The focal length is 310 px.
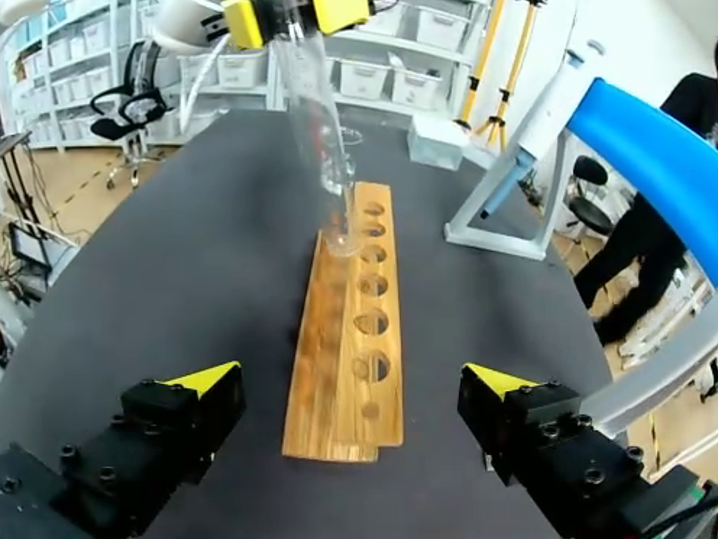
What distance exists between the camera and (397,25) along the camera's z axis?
4.287ft

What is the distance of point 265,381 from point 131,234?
0.271 metres

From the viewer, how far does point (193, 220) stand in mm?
347

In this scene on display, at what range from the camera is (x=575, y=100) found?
197mm

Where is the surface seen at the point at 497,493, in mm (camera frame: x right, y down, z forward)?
(112, 181, 179)

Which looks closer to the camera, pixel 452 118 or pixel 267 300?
pixel 267 300

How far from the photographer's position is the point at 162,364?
216 mm

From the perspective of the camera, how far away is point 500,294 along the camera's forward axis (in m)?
0.340

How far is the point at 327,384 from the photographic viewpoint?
223 millimetres

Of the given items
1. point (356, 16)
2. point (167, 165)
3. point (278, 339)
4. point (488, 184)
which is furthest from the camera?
point (167, 165)

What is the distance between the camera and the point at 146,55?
1.186 meters

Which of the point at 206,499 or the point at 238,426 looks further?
the point at 238,426

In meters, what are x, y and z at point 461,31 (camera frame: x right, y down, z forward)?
(0.590, -1.345, 1.274)

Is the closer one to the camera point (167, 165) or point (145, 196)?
point (145, 196)

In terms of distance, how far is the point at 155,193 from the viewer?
37.6 cm

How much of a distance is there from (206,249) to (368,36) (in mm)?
1680

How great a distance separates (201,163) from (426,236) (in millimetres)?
388

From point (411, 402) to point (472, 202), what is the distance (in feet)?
0.822

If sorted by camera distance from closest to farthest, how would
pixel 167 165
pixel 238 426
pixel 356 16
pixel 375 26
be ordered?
pixel 356 16, pixel 238 426, pixel 167 165, pixel 375 26

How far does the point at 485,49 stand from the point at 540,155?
157.7 cm

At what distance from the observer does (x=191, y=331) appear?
0.246 m

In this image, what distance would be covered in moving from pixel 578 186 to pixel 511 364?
224.4 cm

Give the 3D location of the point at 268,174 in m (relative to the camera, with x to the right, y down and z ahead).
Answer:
(-0.141, -0.148, 0.448)
